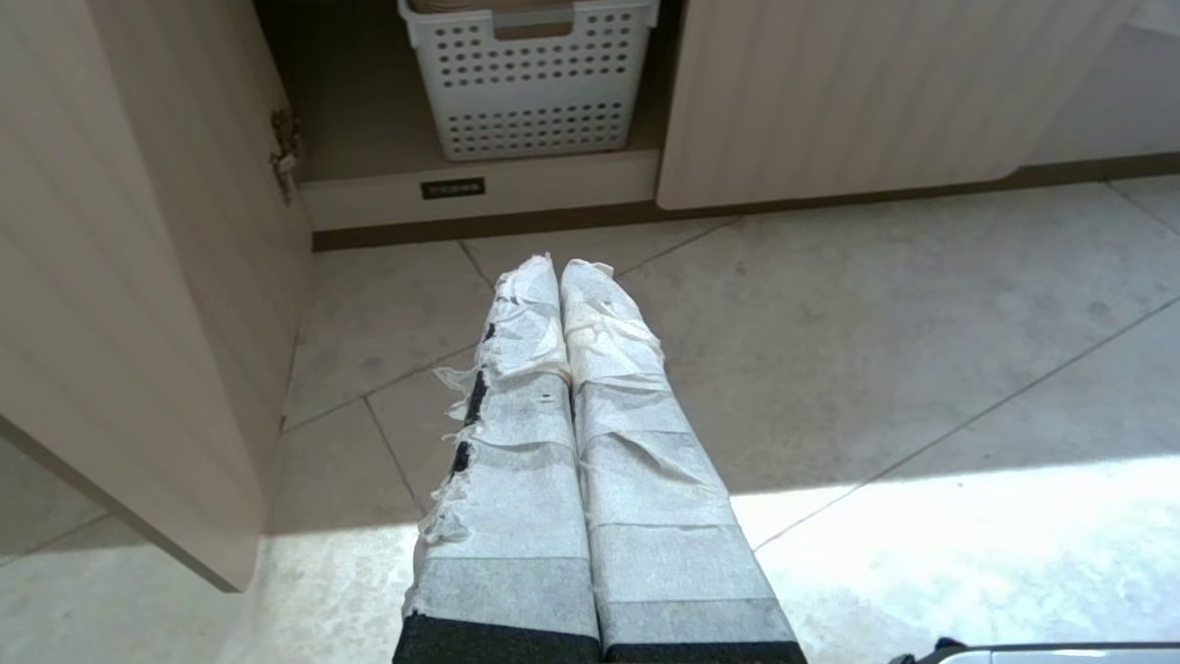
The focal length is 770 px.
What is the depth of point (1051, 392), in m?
0.767
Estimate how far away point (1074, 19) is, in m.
0.683
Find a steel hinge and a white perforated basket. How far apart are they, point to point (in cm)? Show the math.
Steel hinge: at (285, 122), depth ≈ 79.7 cm
White perforated basket: at (532, 96), depth ≈ 81.4 cm
Gap in the image plane ≈ 26.0 cm
Depth gap = 81.4 − 79.7 = 1.7 cm
Distance = √(gap in the image plane² + depth gap²) = √(26.0² + 1.7²) = 26.1 cm
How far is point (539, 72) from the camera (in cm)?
78.6
